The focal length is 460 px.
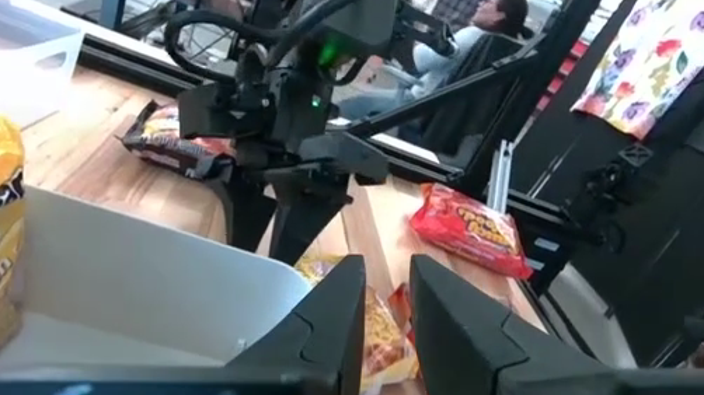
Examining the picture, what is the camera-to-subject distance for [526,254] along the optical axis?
2.539 feet

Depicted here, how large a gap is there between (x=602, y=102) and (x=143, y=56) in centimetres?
344.7

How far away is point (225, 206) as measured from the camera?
1.192 ft

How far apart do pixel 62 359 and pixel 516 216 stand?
659 millimetres

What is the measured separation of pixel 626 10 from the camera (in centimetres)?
346.9

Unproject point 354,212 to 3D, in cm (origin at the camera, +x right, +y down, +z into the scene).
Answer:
(0.2, 1.7, 53.3)

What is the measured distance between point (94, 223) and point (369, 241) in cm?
29.6

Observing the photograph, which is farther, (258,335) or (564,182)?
(564,182)

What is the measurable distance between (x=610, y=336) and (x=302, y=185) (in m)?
2.80

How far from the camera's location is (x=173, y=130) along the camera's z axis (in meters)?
0.45

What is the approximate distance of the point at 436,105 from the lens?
63.6 centimetres

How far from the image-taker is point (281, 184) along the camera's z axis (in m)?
0.31

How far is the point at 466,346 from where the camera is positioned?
2.74 inches

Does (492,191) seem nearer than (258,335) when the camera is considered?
No

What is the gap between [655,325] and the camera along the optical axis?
7.595 ft

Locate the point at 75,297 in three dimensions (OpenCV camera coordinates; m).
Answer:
(-0.157, 0.057, 0.255)

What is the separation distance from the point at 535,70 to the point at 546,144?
3290 mm

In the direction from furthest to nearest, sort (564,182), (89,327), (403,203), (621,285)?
(564,182) → (621,285) → (403,203) → (89,327)

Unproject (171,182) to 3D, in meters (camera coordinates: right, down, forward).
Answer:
(-0.171, -0.014, 0.429)

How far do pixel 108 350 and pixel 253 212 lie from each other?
0.15m

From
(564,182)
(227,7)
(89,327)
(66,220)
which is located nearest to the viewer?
(66,220)

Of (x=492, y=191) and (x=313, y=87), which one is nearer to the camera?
(x=313, y=87)

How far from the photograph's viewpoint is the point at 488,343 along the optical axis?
6.5 cm
